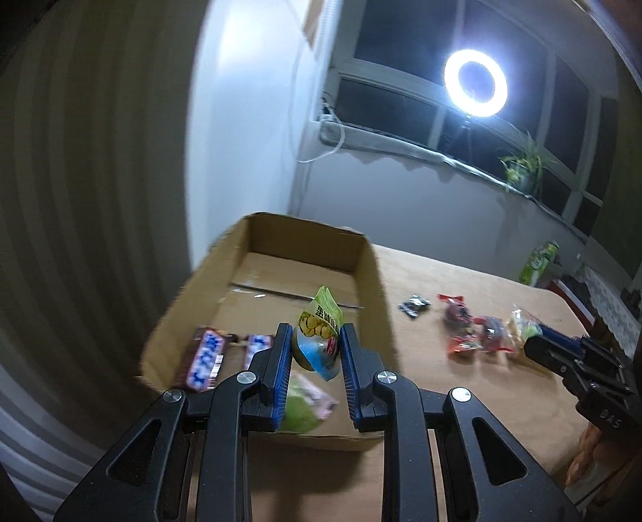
<question>am i right that the tan table located at x=495, y=397 is further from camera than the yellow-green snack pouch located at x=319, y=335
[A] No
[B] Yes</question>
<answer>B</answer>
<question>Compare the depth of the open cardboard box located at x=371, y=281 and the green-and-pink packet located at x=305, y=406; which is closer to the camera?
[A] the green-and-pink packet
[B] the open cardboard box</question>
<answer>A</answer>
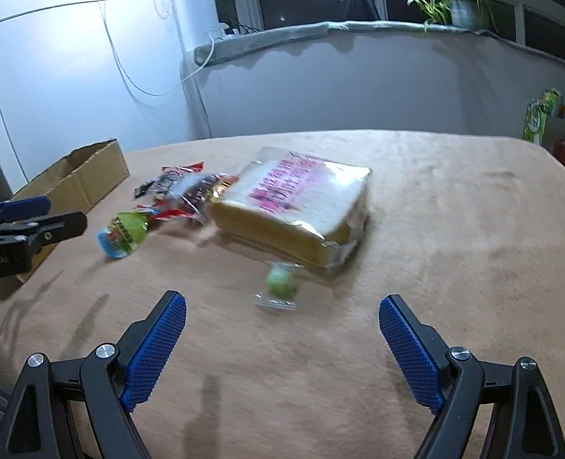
<question>am i right that the point at x=416, y=331 is further from camera than the bread located at x=297, y=204
[A] No
[B] Yes</question>
<answer>A</answer>
<question>Compare the depth of the box located at x=80, y=180 and the point at x=165, y=331; which is closer to the camera?
[A] the point at x=165, y=331
[B] the box located at x=80, y=180</question>
<answer>A</answer>
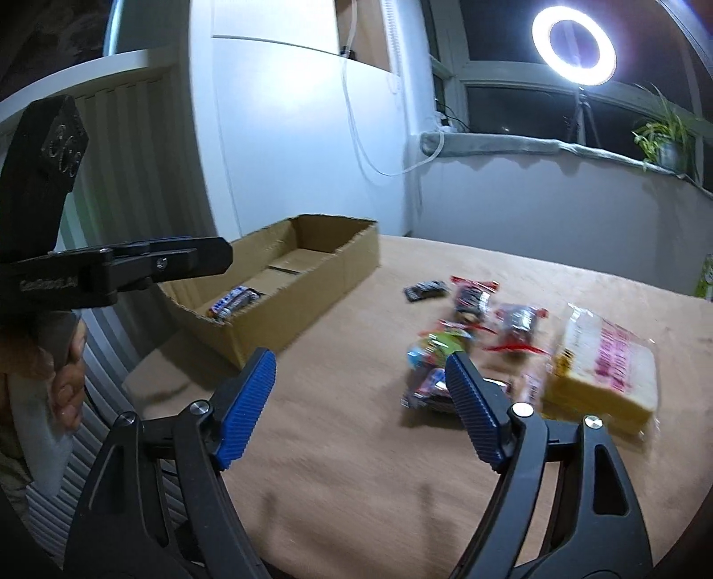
<question>am i right that the point at x=527, y=225 is further from camera than the point at x=375, y=232
[A] No
[B] Yes</question>
<answer>B</answer>
<question>Compare the depth of the point at x=344, y=166 and the point at x=234, y=303; which is closer to the camera?
[A] the point at x=234, y=303
[B] the point at x=344, y=166</question>
<answer>A</answer>
